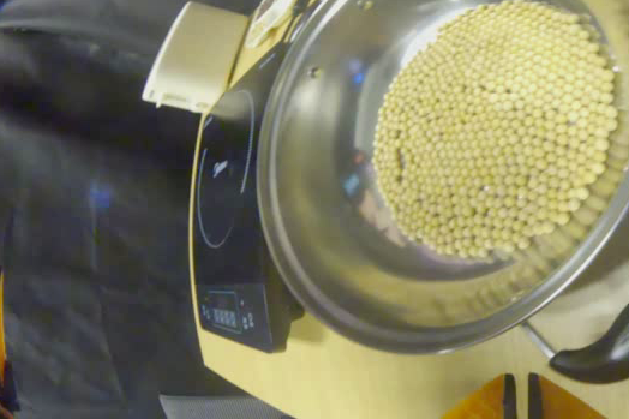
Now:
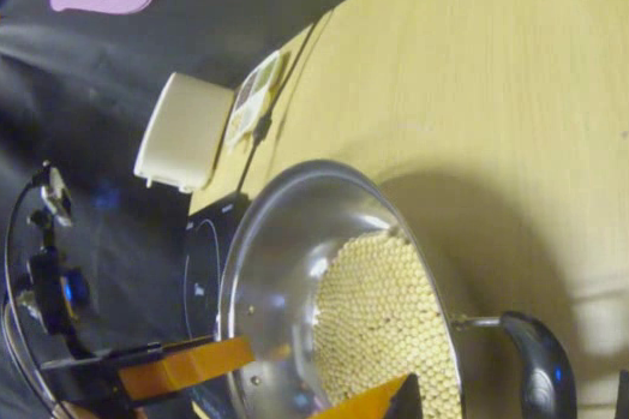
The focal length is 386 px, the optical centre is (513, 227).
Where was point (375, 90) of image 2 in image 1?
out of view
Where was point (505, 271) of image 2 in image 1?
out of view
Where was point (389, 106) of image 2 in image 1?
out of view
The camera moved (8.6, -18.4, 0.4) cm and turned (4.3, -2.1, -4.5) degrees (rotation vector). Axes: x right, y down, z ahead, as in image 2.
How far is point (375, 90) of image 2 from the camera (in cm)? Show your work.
Match in image 1: out of view, so can't triangulate
Depth by eye ≈ 33.5 cm
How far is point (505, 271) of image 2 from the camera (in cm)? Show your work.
Match in image 1: out of view, so can't triangulate
Depth by eye ≈ 22.2 cm
